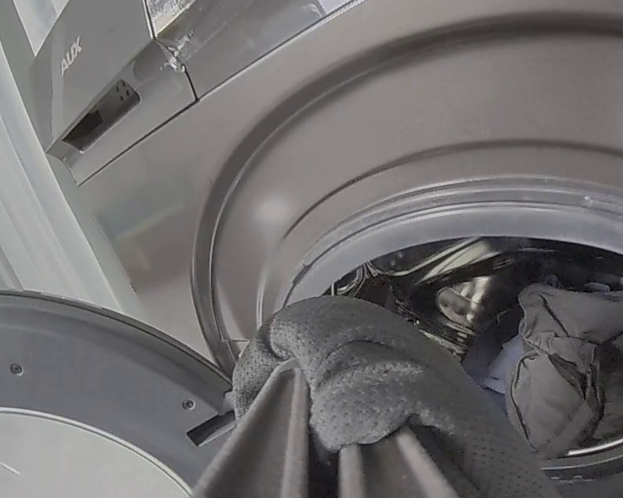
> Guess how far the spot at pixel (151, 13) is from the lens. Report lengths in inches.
About 7.0 in.
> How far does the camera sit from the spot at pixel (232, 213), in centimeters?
About 25.2 cm.
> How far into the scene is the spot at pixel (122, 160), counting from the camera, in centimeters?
About 27.2 cm.
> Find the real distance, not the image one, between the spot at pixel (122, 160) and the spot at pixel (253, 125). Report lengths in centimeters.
About 13.2 cm.
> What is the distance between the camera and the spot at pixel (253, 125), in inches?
About 7.7 in.
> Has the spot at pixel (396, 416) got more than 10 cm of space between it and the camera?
No.
